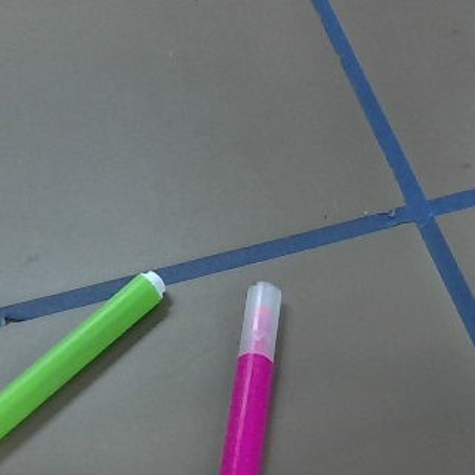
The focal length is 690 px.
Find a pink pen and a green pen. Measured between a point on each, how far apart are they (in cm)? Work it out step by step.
Pink pen: pixel (240, 447), depth ~ 27.4 cm
Green pen: pixel (31, 388), depth ~ 28.6 cm
Difference across the image ~ 9.0 cm
Depth difference = 28.6 - 27.4 = 1.2 cm
Straight-line distance = sqrt(difference across the image**2 + depth difference**2) = sqrt(9.0**2 + 1.2**2) = 9.1 cm
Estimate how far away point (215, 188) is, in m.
0.35
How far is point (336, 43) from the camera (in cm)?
39.7
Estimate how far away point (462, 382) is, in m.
0.30
